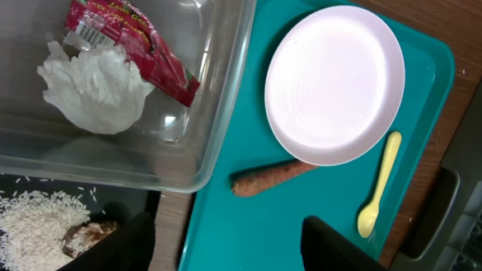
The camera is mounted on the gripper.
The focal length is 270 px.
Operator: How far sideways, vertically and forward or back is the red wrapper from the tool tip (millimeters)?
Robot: 112 millimeters to the left; 57 millimeters up; 193 millimeters forward
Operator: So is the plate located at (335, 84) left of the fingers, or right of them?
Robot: right
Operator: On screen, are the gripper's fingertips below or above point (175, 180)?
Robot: below
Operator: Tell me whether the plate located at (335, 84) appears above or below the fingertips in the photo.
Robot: above
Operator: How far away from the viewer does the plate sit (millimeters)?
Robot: 333 millimeters
